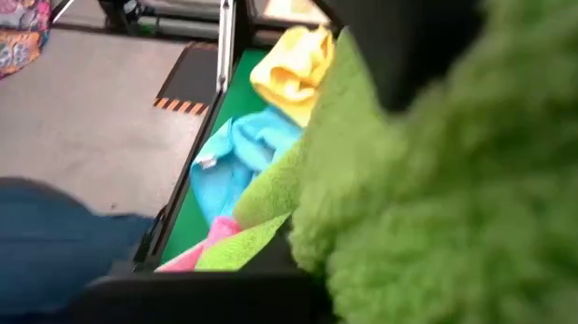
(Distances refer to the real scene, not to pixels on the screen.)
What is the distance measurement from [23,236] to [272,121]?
1.414 ft

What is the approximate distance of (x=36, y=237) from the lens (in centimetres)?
48.2

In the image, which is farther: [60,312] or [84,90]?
[84,90]

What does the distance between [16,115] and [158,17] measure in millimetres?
1595

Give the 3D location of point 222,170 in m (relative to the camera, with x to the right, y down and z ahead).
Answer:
(-0.092, 0.011, 0.420)

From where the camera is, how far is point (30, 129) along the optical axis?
1.57 metres

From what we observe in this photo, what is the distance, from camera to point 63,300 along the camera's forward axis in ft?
1.61

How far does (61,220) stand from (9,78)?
73.65 inches

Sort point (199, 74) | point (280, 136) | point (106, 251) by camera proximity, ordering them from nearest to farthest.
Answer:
point (280, 136)
point (106, 251)
point (199, 74)

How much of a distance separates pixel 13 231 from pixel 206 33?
45.7 cm

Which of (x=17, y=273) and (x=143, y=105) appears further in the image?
(x=143, y=105)

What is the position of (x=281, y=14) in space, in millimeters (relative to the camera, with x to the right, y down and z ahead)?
(-15, -276, 564)

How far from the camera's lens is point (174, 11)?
1.946ft

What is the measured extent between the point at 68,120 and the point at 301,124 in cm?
164.6

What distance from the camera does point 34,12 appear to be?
1.86 meters

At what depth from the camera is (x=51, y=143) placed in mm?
1519

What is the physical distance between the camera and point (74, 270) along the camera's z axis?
49.0 cm

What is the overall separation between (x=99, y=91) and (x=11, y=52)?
64.0 centimetres

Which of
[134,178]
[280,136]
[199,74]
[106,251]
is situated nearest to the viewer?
[280,136]

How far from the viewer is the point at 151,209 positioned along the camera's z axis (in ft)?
4.32

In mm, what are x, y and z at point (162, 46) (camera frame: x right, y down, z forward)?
(-774, -709, 1847)

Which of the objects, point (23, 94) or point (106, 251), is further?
point (23, 94)

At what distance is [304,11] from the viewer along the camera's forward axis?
567 millimetres
